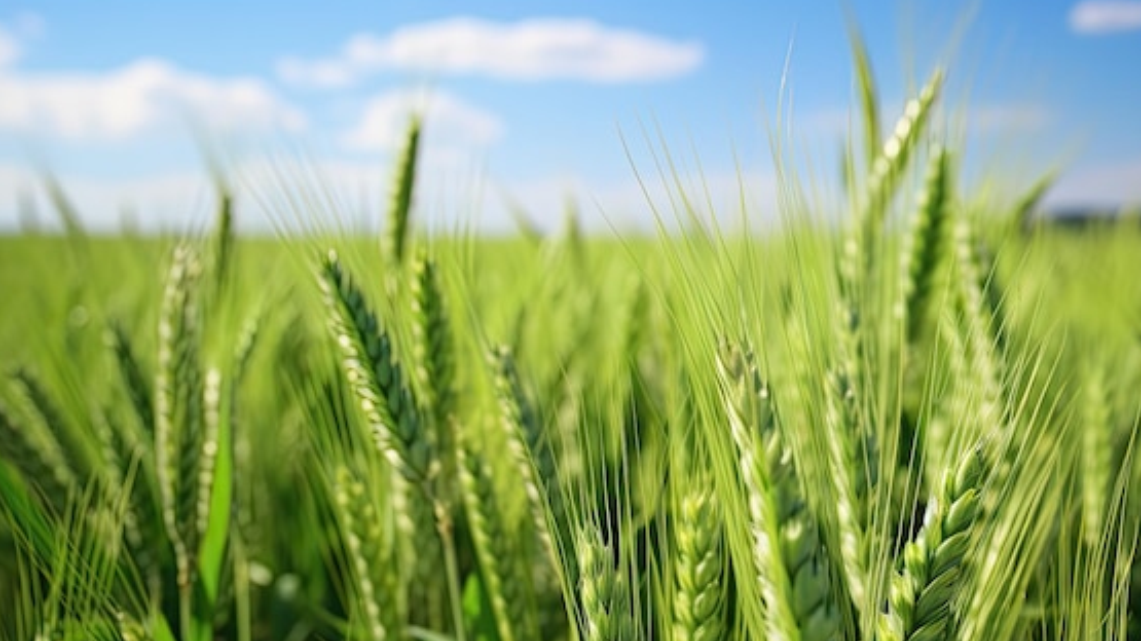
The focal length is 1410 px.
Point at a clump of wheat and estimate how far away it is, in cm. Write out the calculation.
Position in the image: (179, 409)
Opposite edges: (179, 249), (179, 582)
Apparent span = 582 − 249 = 333 px
True span ≈ 9.5 cm
Depth = focal length × true span ÷ apparent span = 1410 × 9.5 ÷ 333 = 40.2 cm
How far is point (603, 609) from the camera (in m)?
0.302
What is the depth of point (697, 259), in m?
0.307
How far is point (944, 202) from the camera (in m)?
0.468
